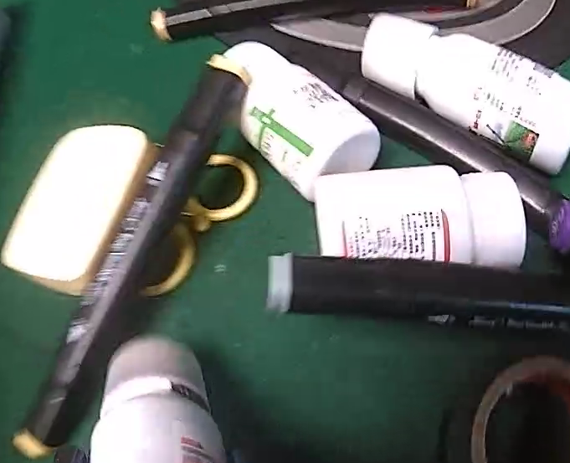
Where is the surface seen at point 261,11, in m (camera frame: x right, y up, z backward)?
(-0.005, 0.094, -0.207)

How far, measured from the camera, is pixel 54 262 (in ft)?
0.50

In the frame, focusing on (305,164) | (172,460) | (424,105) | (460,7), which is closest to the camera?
(172,460)

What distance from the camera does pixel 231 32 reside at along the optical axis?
0.21 m

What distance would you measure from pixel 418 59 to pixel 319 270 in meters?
0.09

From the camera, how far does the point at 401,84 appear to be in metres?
0.17

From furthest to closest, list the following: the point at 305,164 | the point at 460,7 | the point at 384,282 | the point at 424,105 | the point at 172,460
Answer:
the point at 460,7, the point at 424,105, the point at 305,164, the point at 384,282, the point at 172,460

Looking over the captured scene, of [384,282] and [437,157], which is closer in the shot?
[384,282]

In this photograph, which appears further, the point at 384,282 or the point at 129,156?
the point at 129,156

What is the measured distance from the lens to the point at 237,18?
20.8cm

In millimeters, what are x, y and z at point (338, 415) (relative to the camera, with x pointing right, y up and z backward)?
(17, -53, -144)

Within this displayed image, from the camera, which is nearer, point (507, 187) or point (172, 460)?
point (172, 460)

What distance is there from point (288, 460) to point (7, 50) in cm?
25.3

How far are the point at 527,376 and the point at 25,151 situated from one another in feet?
0.70

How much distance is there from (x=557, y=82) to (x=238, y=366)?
14.3 centimetres

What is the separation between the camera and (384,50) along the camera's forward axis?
0.17m

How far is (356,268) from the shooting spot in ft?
0.43

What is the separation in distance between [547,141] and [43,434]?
7.26 inches

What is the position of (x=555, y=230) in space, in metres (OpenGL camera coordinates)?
(0.083, 0.004, -0.142)

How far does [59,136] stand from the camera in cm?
20.8

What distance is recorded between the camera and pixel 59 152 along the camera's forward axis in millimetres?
172

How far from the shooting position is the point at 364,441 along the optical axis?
0.14m

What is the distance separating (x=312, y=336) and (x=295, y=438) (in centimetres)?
3.1
